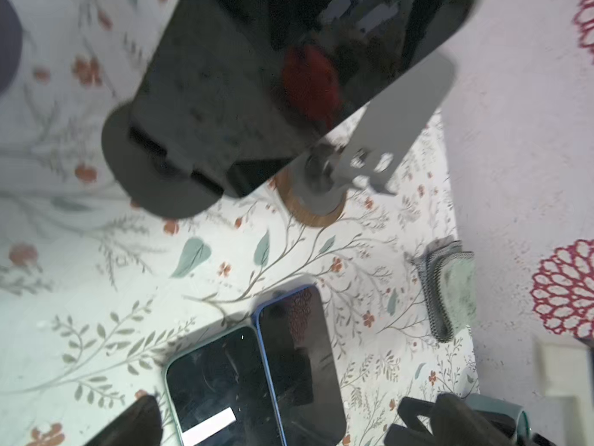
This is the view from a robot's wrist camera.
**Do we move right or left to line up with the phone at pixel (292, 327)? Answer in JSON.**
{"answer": "left"}

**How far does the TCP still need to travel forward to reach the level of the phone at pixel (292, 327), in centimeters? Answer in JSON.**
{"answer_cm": 12.2}

